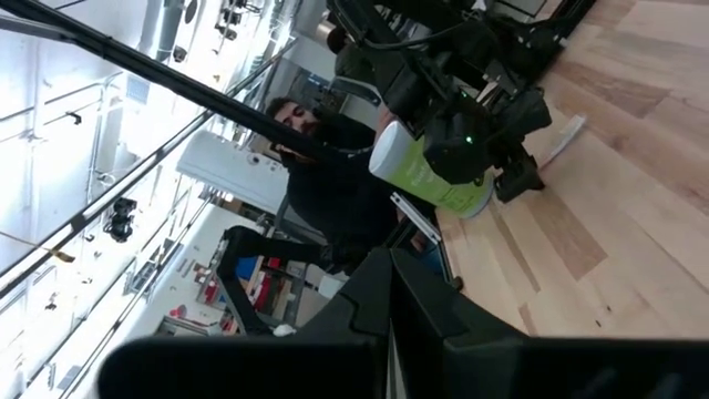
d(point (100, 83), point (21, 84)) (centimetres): 86.4
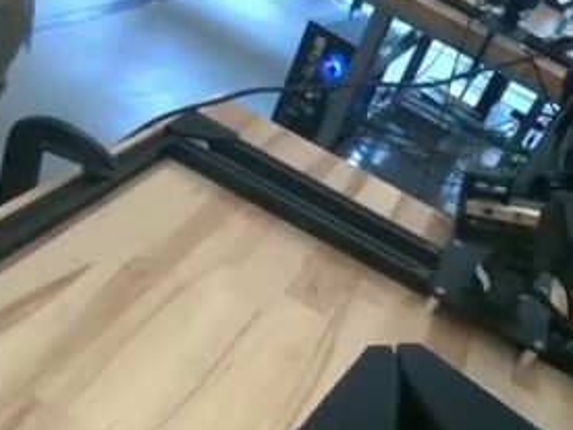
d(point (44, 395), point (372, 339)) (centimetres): 27.6
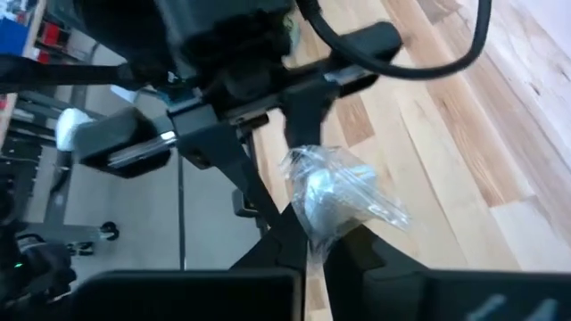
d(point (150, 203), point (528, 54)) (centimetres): 272.8
